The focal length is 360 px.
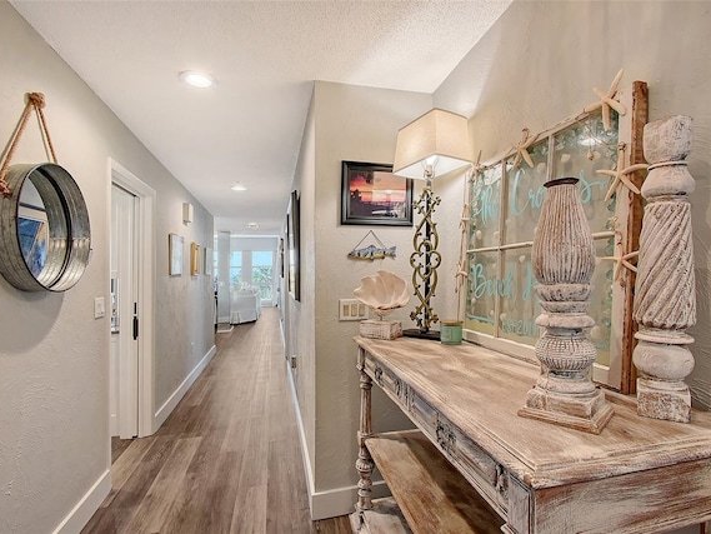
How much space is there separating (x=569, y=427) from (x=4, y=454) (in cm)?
191

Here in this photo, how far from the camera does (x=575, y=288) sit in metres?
0.71

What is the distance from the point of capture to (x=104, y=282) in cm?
227

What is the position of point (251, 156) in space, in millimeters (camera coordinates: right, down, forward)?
(-916, -979, 3289)

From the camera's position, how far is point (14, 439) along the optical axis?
147 cm

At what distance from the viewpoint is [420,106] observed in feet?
6.92

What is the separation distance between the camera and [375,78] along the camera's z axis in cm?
192

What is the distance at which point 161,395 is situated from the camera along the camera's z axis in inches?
131

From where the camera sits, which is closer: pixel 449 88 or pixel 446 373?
pixel 446 373

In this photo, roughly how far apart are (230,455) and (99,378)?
107cm

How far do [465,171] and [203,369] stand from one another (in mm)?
4521

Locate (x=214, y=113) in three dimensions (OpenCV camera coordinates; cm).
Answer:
(-90, -99, 239)

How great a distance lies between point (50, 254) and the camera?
1.68 m

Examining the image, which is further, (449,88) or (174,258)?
(174,258)

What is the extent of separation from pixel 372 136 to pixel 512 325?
1.27 meters

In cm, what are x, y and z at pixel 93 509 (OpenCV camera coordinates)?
(-143, 133, 206)

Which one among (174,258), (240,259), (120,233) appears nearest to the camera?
(120,233)

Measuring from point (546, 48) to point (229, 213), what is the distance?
19.9ft

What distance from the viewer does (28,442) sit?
5.10ft

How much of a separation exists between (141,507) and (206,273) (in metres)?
3.82

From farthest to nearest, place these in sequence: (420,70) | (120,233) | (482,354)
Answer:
(120,233) → (420,70) → (482,354)

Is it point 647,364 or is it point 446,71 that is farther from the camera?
point 446,71

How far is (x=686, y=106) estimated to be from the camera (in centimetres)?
80
